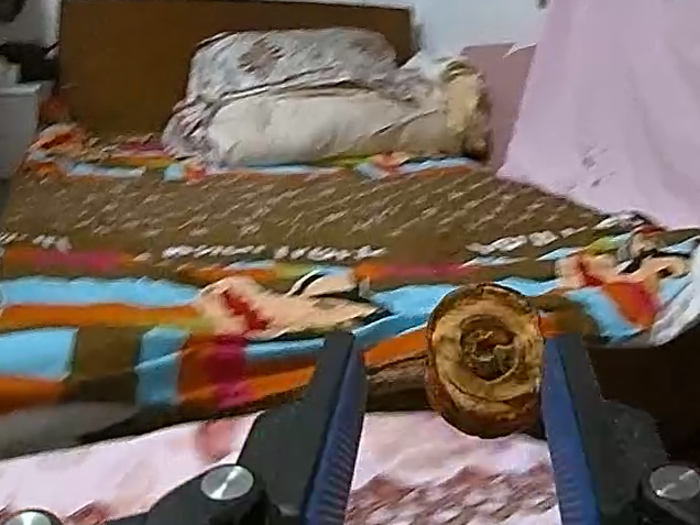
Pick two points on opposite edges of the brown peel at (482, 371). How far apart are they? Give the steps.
True span ≈ 2.9 cm
Endpoints: (477, 436), (490, 285)
Apparent span = √((490 - 477)² + (436 - 285)²) = 152 px
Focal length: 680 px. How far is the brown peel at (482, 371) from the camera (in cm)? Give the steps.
Depth = focal length · true span / apparent span = 680 · 2.9 / 152 = 13.0 cm
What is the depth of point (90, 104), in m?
2.233
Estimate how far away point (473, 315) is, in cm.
12.9
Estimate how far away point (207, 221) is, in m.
1.329
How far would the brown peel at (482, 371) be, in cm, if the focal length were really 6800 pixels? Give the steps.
Depth = focal length · true span / apparent span = 6800 · 2.9 / 152 = 129.7 cm
